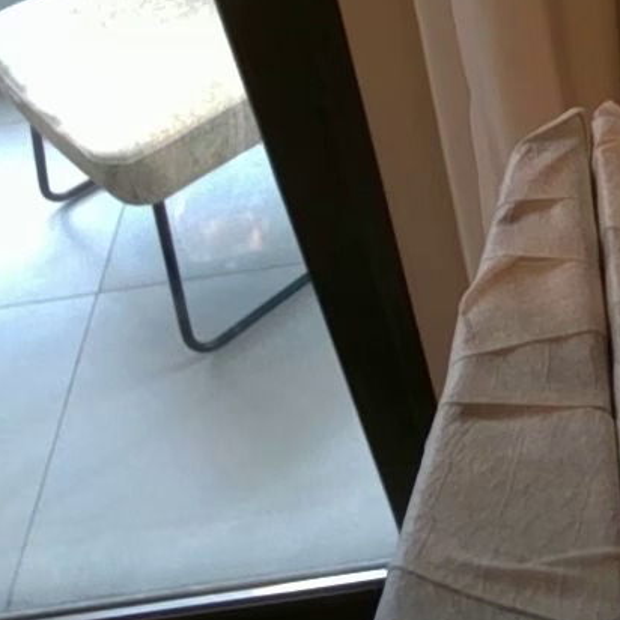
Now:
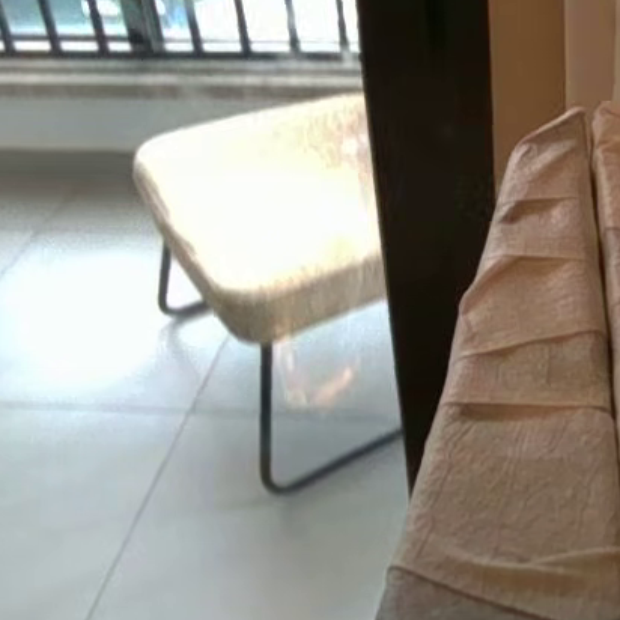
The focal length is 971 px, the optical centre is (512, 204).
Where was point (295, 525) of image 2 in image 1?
[227, 379]
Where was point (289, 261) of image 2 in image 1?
[163, 113]
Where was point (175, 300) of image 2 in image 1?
[58, 184]
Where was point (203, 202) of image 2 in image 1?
[61, 75]
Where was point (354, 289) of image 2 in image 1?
[238, 129]
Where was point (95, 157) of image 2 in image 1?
out of view
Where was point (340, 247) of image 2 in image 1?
[214, 89]
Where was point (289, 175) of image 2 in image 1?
[146, 29]
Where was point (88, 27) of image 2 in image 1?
out of view
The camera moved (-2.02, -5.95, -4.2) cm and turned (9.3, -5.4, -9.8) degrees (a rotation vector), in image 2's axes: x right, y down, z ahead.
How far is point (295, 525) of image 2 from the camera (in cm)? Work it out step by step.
Same point in image 1: (227, 379)
Lens distortion: small
With the camera's turn undone = (227, 379) rotated by (-9.3, 5.4, 9.8) degrees = (275, 496)
Shift in y = 496 - 525 = -29 px
Pixels from centre = 496 - 204 = 292 px
Depth = (focal length · move down - pixels from centre · move ahead) / shift = (971 · (-5.95) - 292 · (-4.2)) / (-29) = (-5777.45 - (-1226.4)) / (-29) = -4551.05 / (-29) = 156.9 cm
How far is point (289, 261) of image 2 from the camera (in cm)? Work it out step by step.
Same point in image 1: (163, 113)
Lens distortion: small
With the camera's turn undone = (163, 113) rotated by (-9.3, 5.4, 9.8) degrees = (271, 222)
Shift in y = 222 - 261 = -39 px
Pixels from centre = 222 - 204 = 18 px
Depth = (focal length · move down - pixels from centre · move ahead) / shift = (971 · (-5.95) - 18 · (-4.2)) / (-39) = (-5777.45 - (-75.6)) / (-39) = -5701.85 / (-39) = 146.2 cm
